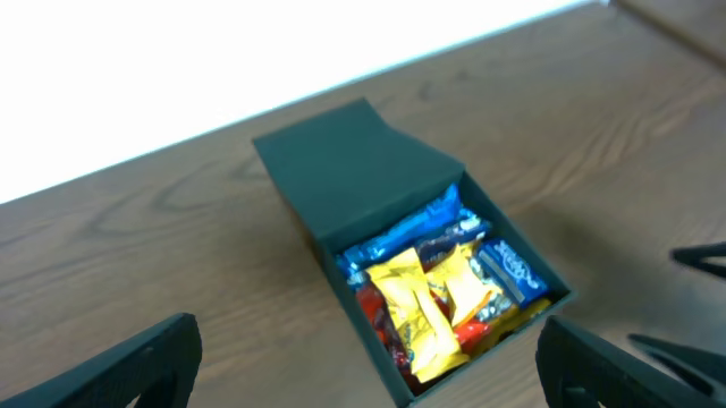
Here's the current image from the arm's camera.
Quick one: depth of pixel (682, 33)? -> 759 mm
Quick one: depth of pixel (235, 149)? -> 552 mm
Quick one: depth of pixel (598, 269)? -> 464 mm
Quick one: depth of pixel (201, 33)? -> 469 mm
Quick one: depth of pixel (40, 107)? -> 444 mm
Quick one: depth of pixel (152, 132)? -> 540 mm
